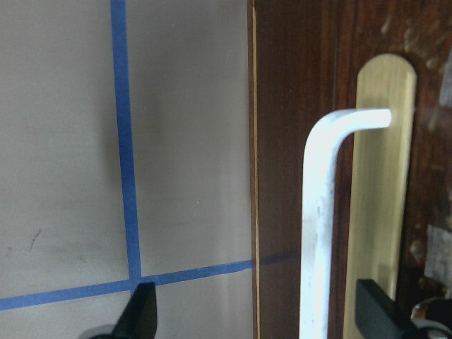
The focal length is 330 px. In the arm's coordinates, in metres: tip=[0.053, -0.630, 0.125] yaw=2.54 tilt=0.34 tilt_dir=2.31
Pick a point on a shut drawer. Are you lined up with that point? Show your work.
Shut drawer: at (347, 70)
Spot straight below the gripper: (194, 211)
Gap right in the picture ≈ 0.049 m
Gap up in the picture ≈ 0.103 m
Picture right, in the arm's axes = (cos(yaw), sin(yaw)) = (cos(2.54), sin(2.54)) = (-0.824, 0.566)
Picture up, in the arm's axes = (-sin(yaw), cos(yaw)) = (-0.566, -0.824)
Move = gap right × picture right + gap up × picture up = 0.049 × (-0.824, 0.566) + 0.103 × (-0.566, -0.824) = (-0.099, -0.057) m
Target = tip + move = (0.053, -0.630) + (-0.099, -0.057) = (-0.046, -0.687) m
Distance to move = √((-0.099)² + (-0.057)²) = 0.114 m
Lined up (within 0.02 m)? 0.114 ≥ 0.02, so no
